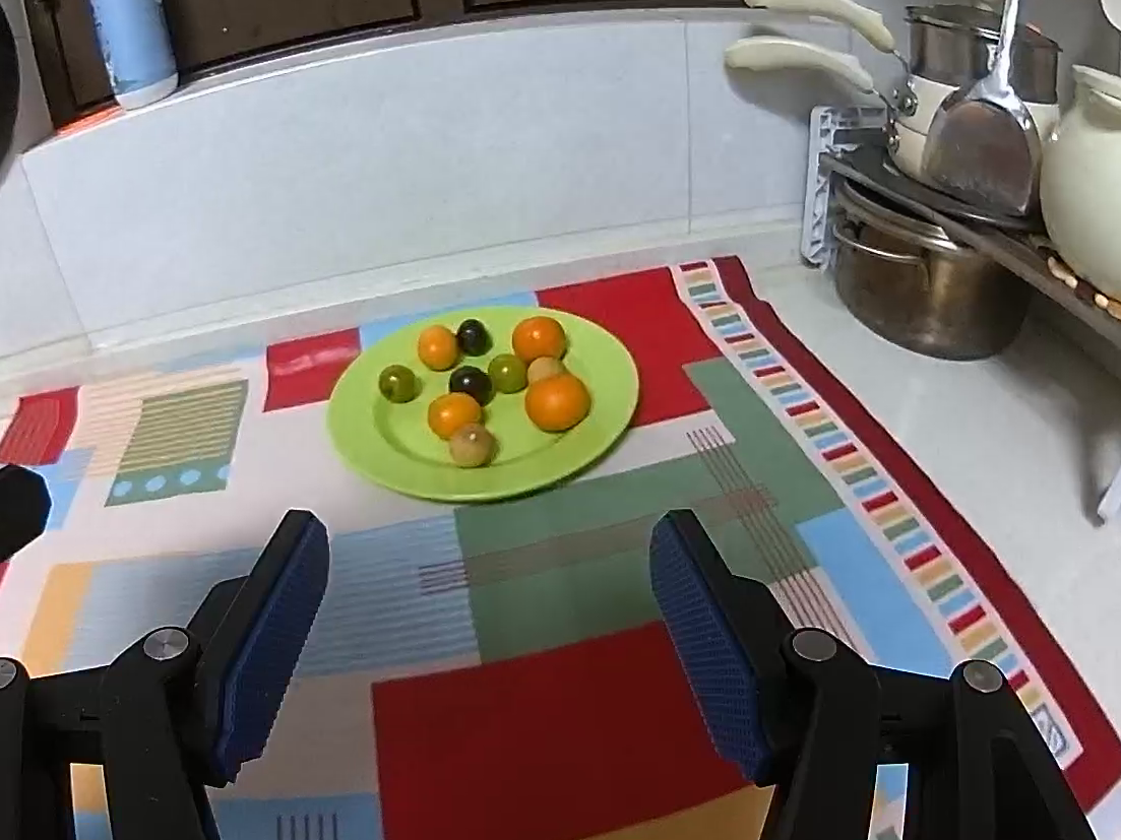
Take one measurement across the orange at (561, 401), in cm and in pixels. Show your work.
Physical span ≈ 4.2 cm
Opposite edges: (526, 413), (588, 393)
Apparent span = √((588 - 526)² + (413 - 393)²) = 65 px
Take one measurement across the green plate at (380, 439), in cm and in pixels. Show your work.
Physical span ≈ 21.8 cm
Opposite edges: (329, 432), (637, 376)
Apparent span = √((637 - 329)² + (432 - 376)²) = 313 px
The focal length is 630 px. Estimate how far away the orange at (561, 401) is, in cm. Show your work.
Distance = focal length · physical span / apparent span = 630 · 4.2 / 65 = 40.7 cm
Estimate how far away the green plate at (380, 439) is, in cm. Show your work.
Distance = focal length · physical span / apparent span = 630 · 21.8 / 313 = 43.9 cm
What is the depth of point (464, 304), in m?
0.55
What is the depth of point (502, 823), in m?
0.21
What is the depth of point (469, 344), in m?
0.49
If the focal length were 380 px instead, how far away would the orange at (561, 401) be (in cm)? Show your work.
Distance = focal length · physical span / apparent span = 380 · 4.2 / 65 = 24.6 cm
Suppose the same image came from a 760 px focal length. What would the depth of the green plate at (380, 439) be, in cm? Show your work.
Distance = focal length · physical span / apparent span = 760 · 21.8 / 313 = 52.9 cm
